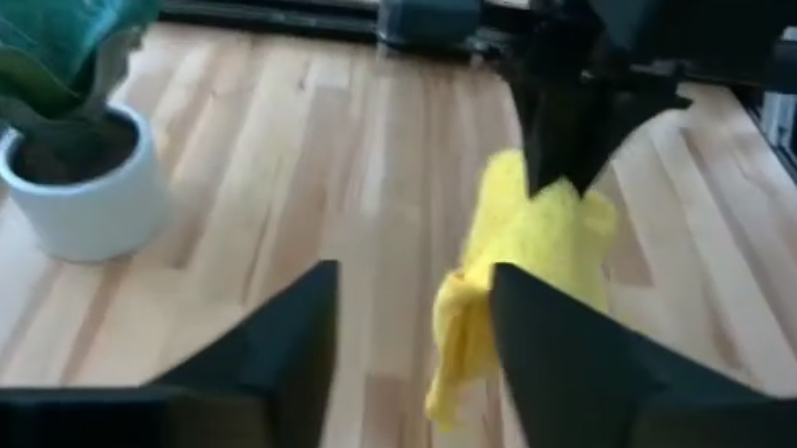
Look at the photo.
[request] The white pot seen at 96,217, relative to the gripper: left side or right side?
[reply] left
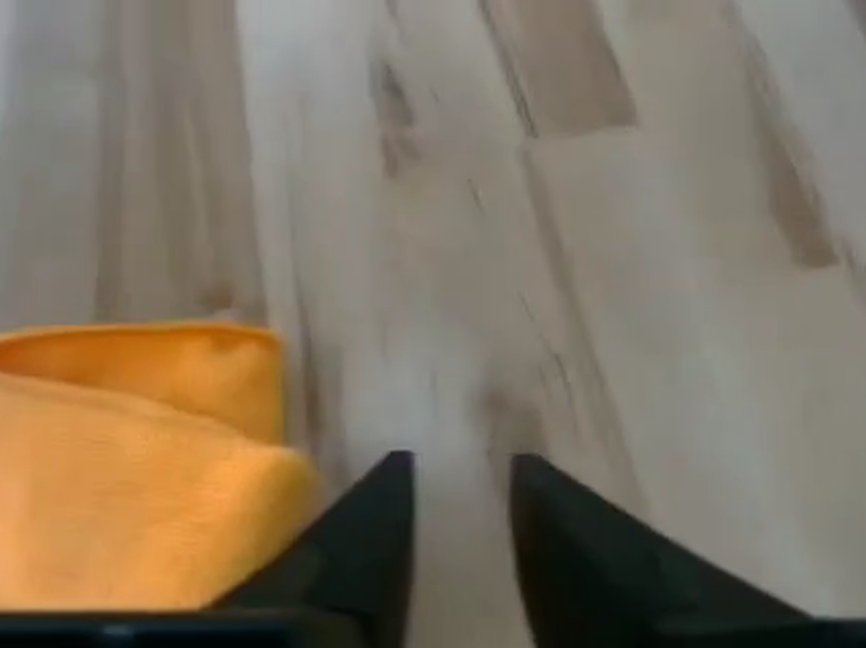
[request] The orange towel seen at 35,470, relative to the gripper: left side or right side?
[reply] left
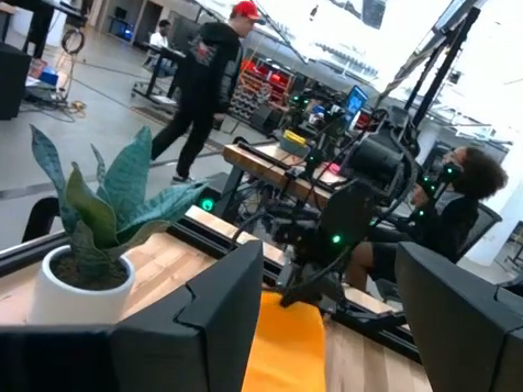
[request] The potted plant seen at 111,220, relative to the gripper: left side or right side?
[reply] left
